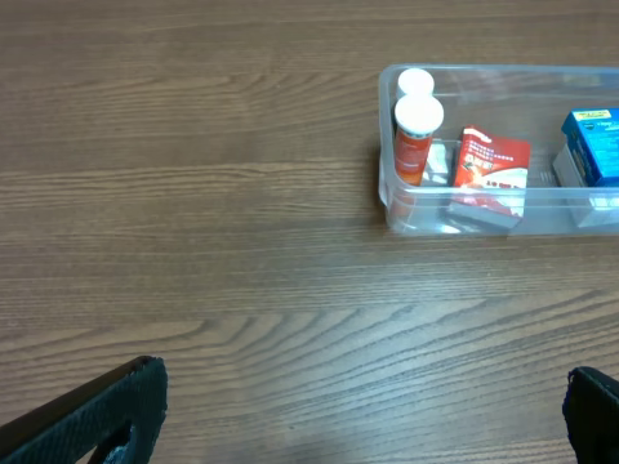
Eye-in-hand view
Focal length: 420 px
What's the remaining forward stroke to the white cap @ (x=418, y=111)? Approximately 23.3 cm.
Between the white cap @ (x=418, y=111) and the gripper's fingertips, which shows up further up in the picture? The white cap @ (x=418, y=111).
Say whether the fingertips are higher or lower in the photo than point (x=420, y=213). Lower.
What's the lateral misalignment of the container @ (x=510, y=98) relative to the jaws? Right: 14.1 cm.
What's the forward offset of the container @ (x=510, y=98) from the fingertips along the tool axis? Approximately 35.1 cm.
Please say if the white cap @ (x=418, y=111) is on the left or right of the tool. Right.
